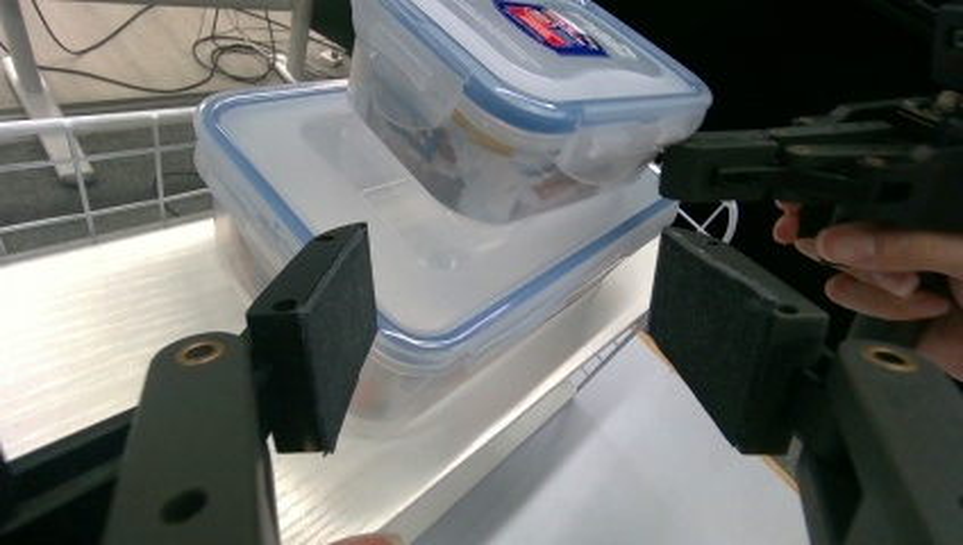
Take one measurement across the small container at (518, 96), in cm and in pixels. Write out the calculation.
Actual size ≈ 12.9 cm
Edges: (357, 111), (705, 111)
Apparent size = 705 - 357 = 348 px
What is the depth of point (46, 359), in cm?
16.0
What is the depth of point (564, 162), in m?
0.147
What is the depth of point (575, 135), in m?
0.140
